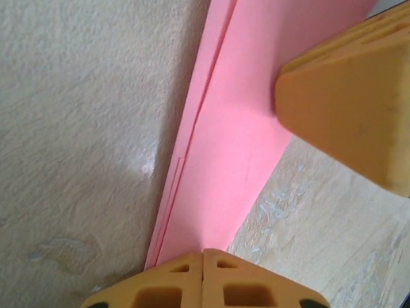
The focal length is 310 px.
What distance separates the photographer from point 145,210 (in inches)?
3.04

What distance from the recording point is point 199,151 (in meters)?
0.081

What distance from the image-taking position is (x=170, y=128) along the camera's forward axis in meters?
0.075

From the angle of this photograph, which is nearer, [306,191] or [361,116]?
[361,116]

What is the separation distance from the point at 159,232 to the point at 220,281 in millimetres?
20

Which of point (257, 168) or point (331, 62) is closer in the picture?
point (331, 62)

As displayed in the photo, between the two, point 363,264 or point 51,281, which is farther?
point 363,264

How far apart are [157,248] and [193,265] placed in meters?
0.011

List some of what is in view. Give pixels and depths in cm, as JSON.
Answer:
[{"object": "pink paper", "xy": [241, 121], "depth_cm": 8.8}]

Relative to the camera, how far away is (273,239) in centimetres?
11.9

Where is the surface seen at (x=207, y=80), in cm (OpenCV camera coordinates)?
(0.1, -1.8, 7.6)

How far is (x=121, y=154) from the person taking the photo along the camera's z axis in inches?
2.70

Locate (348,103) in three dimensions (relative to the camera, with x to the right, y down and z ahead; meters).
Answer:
(0.033, -0.012, 0.071)

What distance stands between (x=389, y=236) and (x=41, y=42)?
0.235m

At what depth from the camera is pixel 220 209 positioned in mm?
93

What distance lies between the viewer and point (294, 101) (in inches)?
3.35

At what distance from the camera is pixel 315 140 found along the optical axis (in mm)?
83

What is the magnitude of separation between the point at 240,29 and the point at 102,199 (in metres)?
0.053
